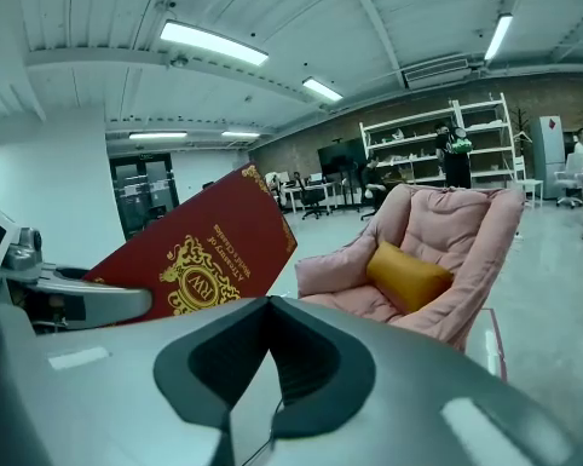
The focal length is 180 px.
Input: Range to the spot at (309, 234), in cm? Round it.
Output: roughly 324 cm
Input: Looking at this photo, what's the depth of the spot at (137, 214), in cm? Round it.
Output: roughly 347 cm
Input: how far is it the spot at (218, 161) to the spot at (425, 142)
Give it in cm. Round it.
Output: roughly 515 cm
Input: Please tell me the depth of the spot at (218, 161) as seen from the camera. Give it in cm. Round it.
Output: roughly 461 cm
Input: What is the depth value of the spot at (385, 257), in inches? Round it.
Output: roughly 29 in
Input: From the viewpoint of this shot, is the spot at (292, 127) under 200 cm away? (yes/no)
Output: no
